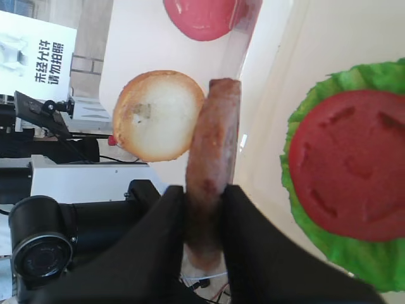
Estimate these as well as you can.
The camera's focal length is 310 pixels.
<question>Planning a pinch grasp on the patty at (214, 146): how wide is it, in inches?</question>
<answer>The real-world width of the patty at (214, 146) is close to 0.7 inches.</answer>
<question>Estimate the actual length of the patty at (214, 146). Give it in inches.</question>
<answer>The longest measurement of the patty at (214, 146) is around 3.0 inches.</answer>
